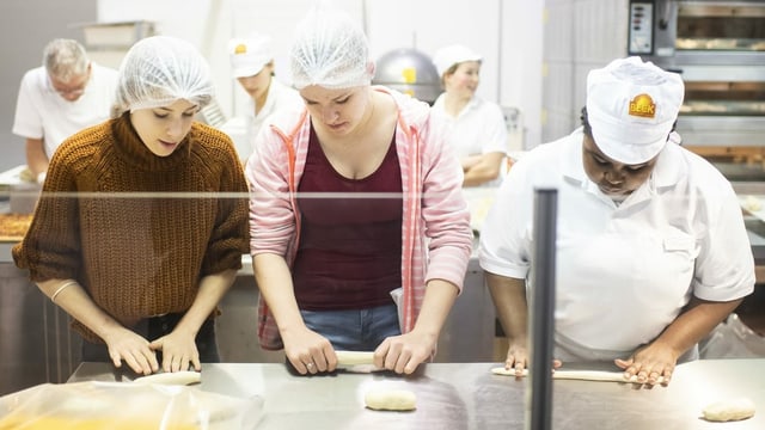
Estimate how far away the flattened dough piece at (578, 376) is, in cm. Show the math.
Opposite edges: (492, 369), (664, 380)
True span ≈ 23.9 cm
Apparent span = sqrt((664 - 492)^2 + (380 - 369)^2) = 172 px
Focal length ≈ 910 px
Distance = focal length * true span / apparent span = 910 * 23.9 / 172 = 126.4 cm
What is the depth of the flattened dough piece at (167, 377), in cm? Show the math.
Opposite edges: (133, 381), (201, 377)
True span ≈ 9.4 cm
Apparent span = sqrt((201 - 133)^2 + (381 - 377)^2) = 68 px
Distance = focal length * true span / apparent span = 910 * 9.4 / 68 = 125.8 cm
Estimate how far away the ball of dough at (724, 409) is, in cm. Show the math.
Opposite edges: (700, 413), (755, 408)
True span ≈ 7.1 cm
Apparent span = sqrt((755 - 700)^2 + (413 - 408)^2) = 55 px
Distance = focal length * true span / apparent span = 910 * 7.1 / 55 = 117.5 cm
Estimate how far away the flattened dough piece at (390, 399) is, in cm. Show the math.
Opposite edges: (363, 400), (416, 401)
True span ≈ 7.0 cm
Apparent span = sqrt((416 - 363)^2 + (401 - 400)^2) = 53 px
Distance = focal length * true span / apparent span = 910 * 7.0 / 53 = 120.2 cm
